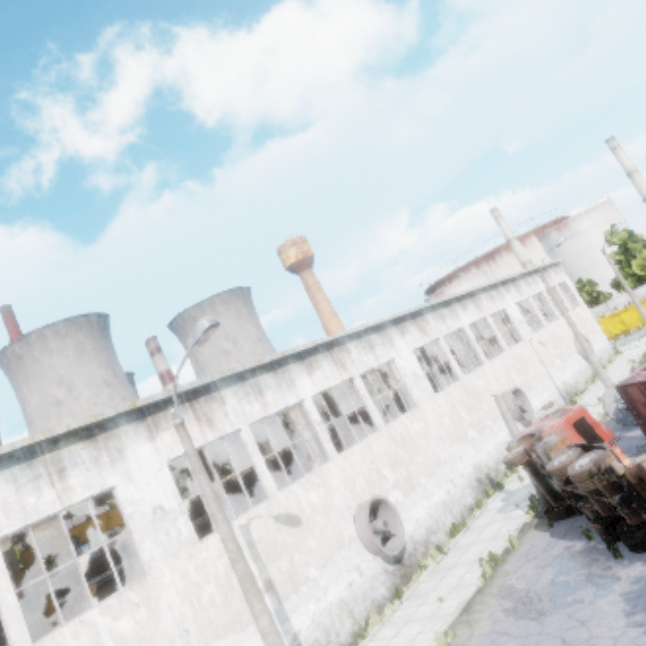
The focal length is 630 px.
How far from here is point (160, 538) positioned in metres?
18.4

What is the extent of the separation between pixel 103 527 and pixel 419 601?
39.5 feet

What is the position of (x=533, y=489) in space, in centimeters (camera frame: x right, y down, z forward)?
(929, 753, 3104)

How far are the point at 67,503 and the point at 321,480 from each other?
10582 mm

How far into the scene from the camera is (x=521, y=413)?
39.5m

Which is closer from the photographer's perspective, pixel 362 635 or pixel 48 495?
pixel 48 495

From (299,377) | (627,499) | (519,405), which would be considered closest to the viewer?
(627,499)

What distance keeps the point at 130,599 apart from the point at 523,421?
28.7 meters

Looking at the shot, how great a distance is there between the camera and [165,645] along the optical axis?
17.2 m

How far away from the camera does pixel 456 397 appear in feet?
118

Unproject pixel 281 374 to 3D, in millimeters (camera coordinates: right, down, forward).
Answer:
(-1849, 2054, 25817)

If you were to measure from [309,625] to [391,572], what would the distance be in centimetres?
519

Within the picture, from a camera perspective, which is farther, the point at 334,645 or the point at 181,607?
the point at 334,645

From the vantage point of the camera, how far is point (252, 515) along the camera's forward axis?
21469mm

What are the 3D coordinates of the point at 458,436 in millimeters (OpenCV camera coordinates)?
(6648, 5766, 34125)

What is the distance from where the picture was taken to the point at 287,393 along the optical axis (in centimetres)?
2555

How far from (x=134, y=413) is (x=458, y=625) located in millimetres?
11672

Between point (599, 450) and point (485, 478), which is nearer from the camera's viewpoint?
point (599, 450)

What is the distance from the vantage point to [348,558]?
78.9ft

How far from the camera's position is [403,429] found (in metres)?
30.7

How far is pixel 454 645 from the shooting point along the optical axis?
1915cm

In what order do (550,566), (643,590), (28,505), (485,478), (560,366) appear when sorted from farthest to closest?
(560,366) → (485,478) → (550,566) → (643,590) → (28,505)

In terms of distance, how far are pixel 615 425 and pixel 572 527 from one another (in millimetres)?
13712
